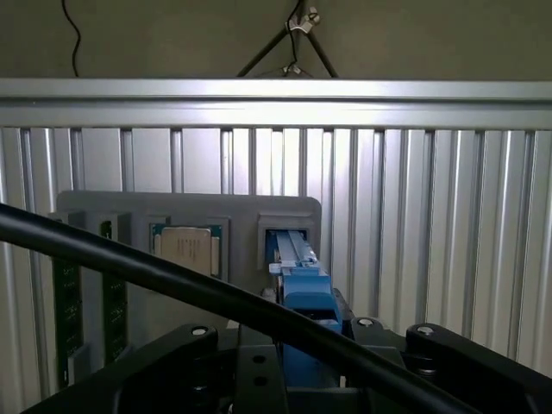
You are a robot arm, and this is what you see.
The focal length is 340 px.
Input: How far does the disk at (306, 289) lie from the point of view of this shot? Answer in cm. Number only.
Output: 11.8
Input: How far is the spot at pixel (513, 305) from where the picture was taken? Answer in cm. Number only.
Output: 28.4
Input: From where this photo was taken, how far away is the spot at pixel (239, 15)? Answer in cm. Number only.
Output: 107.4
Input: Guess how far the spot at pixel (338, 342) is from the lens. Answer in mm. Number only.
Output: 81
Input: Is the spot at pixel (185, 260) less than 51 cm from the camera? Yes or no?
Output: Yes
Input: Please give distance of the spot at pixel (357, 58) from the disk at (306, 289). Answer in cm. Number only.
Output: 113.8
